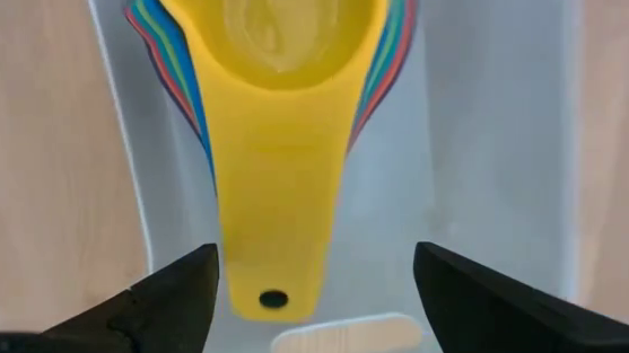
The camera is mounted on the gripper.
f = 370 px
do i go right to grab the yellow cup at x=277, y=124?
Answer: nope
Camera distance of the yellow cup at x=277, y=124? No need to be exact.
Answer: 4 inches
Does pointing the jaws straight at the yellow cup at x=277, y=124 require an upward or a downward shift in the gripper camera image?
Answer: up
